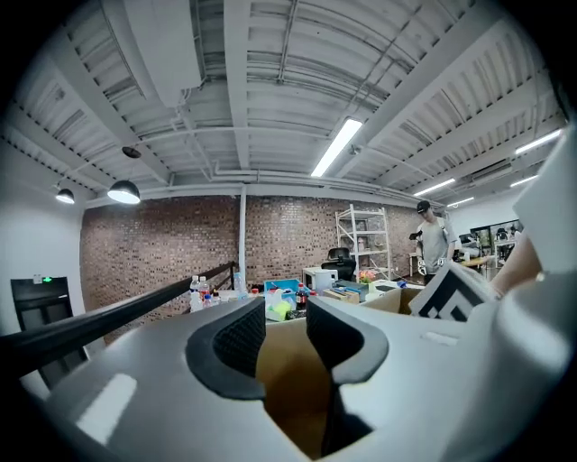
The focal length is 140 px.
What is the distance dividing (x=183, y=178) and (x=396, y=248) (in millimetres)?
6065

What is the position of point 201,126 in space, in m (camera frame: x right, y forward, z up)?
(-1.305, 1.537, 1.555)

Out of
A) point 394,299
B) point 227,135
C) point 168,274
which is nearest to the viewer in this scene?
point 394,299

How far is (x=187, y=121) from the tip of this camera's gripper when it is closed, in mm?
2119

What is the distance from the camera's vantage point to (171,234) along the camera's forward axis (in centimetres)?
234.0

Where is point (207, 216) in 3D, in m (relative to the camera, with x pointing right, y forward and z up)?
(-1.682, 2.583, 0.298)

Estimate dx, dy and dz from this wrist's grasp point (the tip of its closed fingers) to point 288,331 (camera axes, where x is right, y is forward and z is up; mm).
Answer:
(-8, 87, -116)

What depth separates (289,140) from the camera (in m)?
2.060

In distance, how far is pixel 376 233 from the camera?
2.750m

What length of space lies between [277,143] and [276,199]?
1170 millimetres

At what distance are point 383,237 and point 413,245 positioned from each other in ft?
5.529

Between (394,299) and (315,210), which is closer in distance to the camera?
(394,299)

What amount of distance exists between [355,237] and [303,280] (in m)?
1.375

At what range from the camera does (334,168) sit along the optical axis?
2684mm

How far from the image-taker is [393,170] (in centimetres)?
273.8

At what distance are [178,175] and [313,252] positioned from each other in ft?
12.040

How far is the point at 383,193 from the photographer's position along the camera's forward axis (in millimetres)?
3405

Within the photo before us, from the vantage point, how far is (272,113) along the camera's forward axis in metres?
1.522

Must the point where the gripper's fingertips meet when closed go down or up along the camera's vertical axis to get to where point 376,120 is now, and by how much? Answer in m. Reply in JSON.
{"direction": "up", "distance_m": 1.595}

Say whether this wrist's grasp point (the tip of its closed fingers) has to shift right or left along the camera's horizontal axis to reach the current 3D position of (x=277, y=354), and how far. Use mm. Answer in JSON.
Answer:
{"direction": "left", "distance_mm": 28}

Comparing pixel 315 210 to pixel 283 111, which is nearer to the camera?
pixel 283 111

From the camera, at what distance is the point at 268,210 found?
287.5cm

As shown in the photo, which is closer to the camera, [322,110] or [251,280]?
[322,110]

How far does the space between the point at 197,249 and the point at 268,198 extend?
1.827m

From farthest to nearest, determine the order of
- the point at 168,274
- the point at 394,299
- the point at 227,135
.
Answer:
the point at 168,274, the point at 227,135, the point at 394,299

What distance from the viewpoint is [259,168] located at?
2.838 metres

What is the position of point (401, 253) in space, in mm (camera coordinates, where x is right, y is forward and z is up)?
(3538, 3525, -712)
